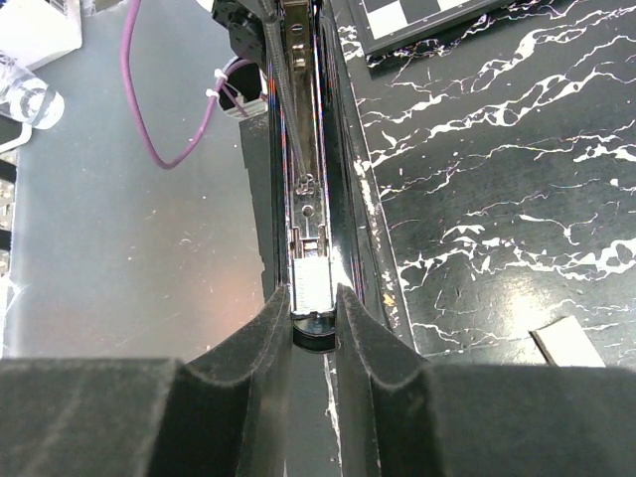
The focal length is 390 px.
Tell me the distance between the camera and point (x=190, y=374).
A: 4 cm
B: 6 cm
A
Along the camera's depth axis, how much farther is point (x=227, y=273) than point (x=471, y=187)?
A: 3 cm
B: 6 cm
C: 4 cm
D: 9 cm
B
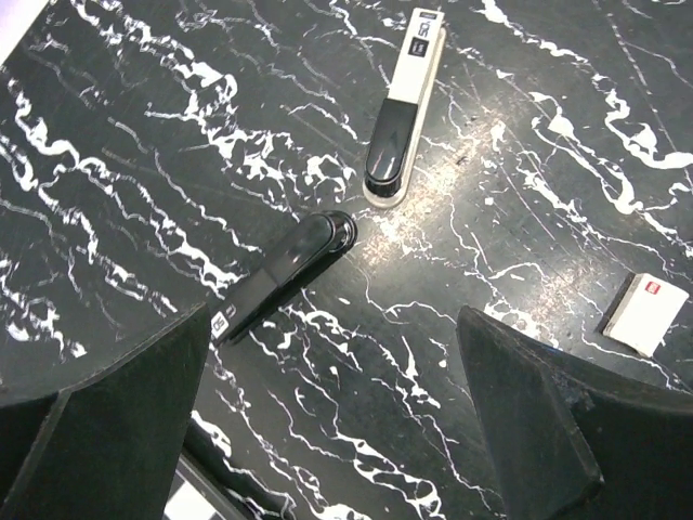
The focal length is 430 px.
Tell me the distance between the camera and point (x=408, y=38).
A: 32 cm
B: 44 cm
A
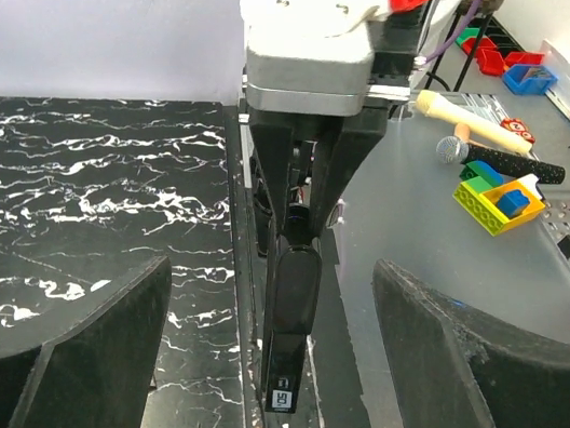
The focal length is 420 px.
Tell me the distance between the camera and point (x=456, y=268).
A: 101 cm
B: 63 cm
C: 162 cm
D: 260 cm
B
